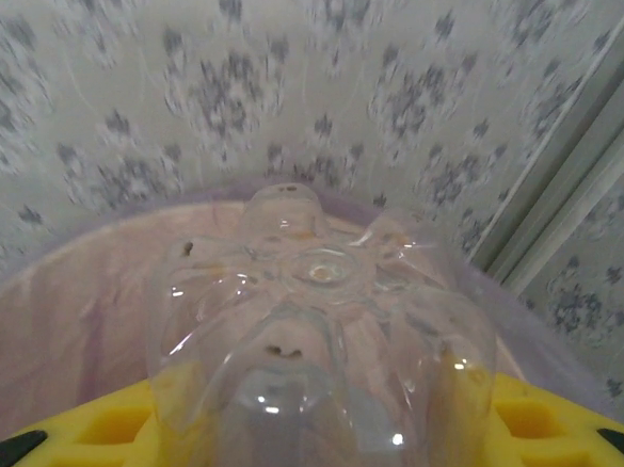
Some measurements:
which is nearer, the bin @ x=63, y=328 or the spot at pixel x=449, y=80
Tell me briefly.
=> The bin @ x=63, y=328 is nearer.
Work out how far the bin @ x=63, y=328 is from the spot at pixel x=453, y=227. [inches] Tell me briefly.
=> Around 12 in.
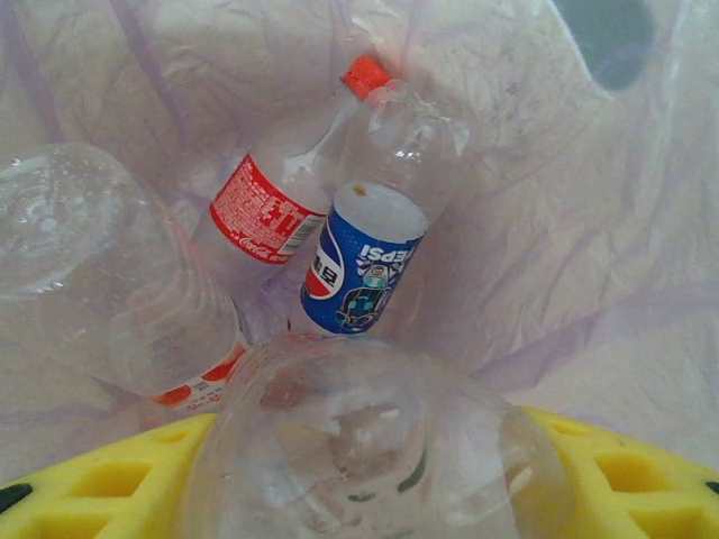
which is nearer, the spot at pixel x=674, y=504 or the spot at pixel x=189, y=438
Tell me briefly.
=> The spot at pixel x=674, y=504 is nearer.
